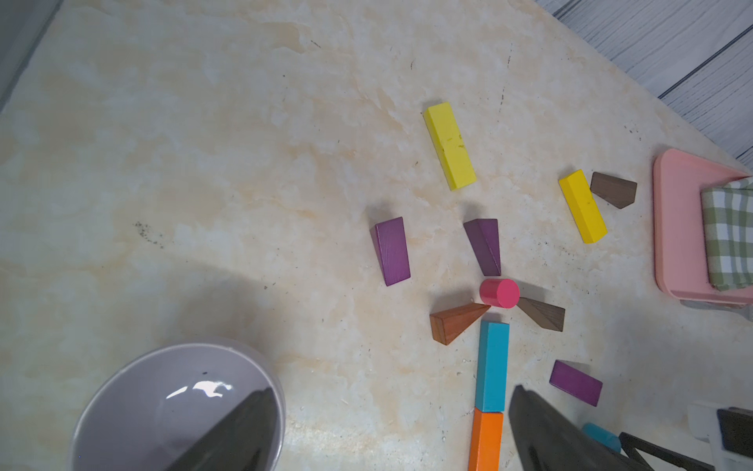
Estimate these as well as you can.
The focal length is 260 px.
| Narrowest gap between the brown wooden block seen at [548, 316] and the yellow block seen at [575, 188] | 0.108 m |
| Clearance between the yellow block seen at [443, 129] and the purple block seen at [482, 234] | 0.037 m |
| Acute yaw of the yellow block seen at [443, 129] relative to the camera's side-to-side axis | 68 deg |
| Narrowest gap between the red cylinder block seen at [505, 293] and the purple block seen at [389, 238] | 0.089 m |
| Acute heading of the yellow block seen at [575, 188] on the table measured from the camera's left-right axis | 64 deg |
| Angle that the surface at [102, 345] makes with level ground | 0 deg |
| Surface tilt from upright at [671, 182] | 84 deg |
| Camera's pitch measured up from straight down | 17 deg |
